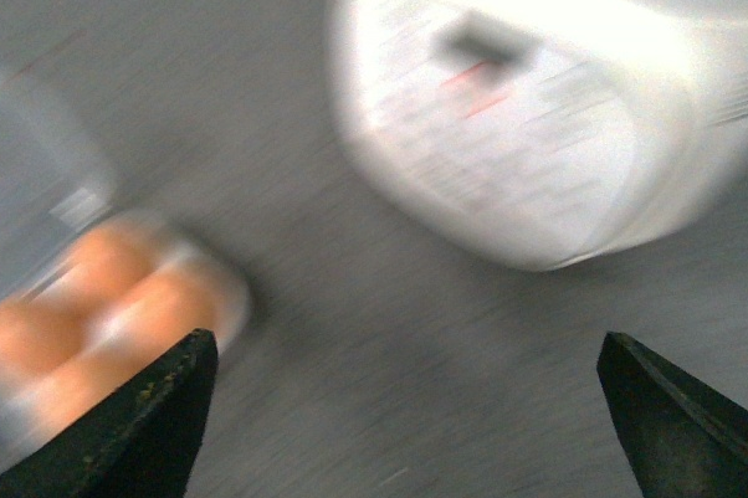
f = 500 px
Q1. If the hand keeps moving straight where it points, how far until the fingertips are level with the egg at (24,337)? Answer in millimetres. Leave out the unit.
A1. 81

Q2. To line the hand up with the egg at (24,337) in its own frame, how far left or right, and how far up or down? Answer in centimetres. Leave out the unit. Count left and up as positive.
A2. (15.0, -7.2)

